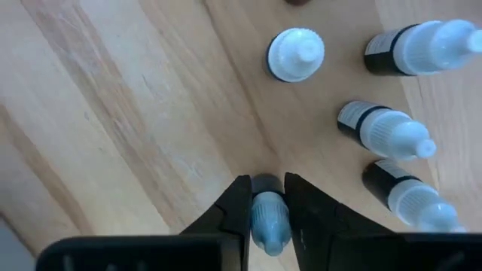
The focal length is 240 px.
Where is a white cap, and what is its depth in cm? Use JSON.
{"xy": [297, 48], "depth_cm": 7.0}
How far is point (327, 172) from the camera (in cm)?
12.7
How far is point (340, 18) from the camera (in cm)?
10.7
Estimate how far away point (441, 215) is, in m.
0.087
